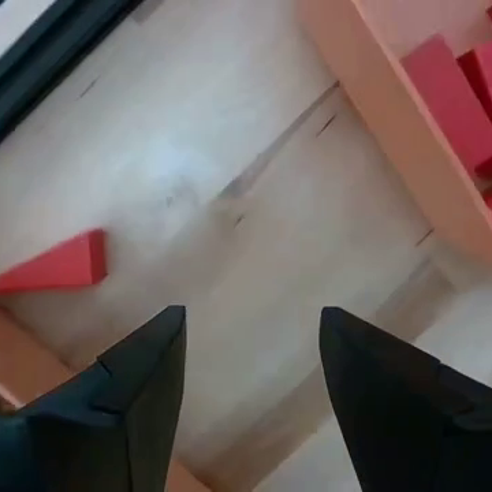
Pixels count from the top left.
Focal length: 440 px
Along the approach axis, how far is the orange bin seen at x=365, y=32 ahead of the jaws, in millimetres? 75
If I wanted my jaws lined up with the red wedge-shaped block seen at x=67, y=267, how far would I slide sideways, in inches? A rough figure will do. left by 3
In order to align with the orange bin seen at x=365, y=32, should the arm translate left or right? right
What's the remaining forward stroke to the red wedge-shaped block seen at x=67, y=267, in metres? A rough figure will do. 0.09
